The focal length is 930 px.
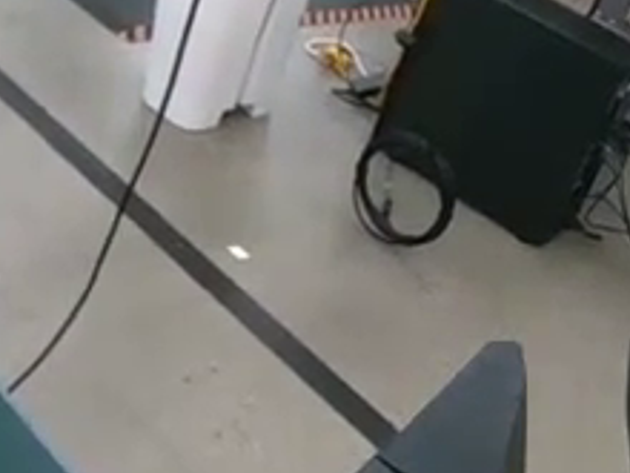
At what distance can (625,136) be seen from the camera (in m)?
2.490

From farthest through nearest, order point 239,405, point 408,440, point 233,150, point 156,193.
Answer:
point 233,150
point 156,193
point 239,405
point 408,440

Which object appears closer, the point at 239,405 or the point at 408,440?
the point at 408,440

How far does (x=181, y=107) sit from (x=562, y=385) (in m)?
1.217

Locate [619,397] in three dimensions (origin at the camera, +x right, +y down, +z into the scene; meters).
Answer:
(0.707, 0.373, 2.070)

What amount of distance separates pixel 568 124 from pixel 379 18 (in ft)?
4.685

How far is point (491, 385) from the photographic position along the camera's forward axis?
8.9 cm

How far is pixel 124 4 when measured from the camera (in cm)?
305.9

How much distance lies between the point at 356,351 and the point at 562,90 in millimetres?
864

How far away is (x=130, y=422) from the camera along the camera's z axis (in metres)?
1.693

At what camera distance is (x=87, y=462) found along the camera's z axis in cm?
160.8

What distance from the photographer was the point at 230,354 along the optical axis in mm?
1889

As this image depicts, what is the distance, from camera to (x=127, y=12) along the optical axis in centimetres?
302.6

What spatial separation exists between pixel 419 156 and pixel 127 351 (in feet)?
3.257

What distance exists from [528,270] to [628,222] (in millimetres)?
550

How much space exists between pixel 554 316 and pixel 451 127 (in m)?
0.577

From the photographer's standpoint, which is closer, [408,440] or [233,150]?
[408,440]

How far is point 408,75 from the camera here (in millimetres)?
2460

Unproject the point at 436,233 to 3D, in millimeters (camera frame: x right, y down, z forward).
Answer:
(308, -7, 2289)

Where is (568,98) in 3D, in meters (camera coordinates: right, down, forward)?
(0.646, -0.350, 2.283)

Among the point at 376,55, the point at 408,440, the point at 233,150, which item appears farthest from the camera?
the point at 376,55

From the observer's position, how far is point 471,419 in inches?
3.15

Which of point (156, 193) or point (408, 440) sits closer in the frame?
point (408, 440)
